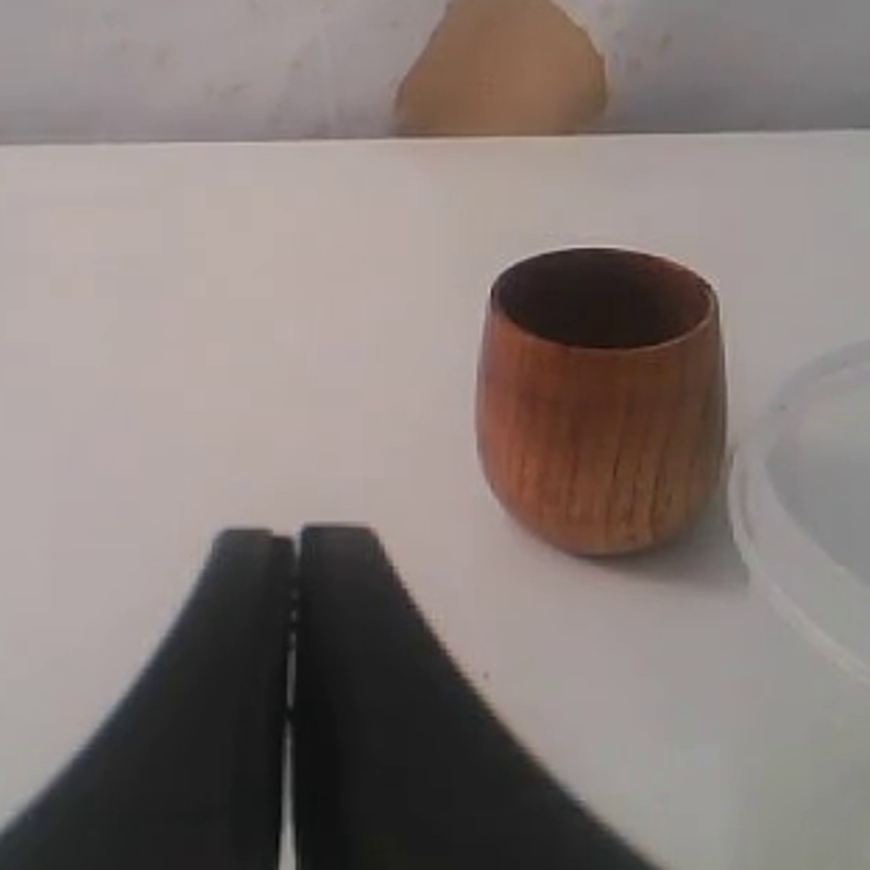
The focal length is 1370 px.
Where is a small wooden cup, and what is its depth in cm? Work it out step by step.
Location: (603, 355)
Edge pixels: (602, 249), (602, 553)
Span in pixels = 553 − 249 = 304 px
Physical span ≈ 9.1 cm
Distance from the camera = focal length × physical span / span in pixels = 1370 × 9.1 / 304 = 41.0 cm
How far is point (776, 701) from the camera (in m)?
0.36
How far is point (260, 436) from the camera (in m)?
0.48
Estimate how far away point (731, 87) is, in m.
0.70
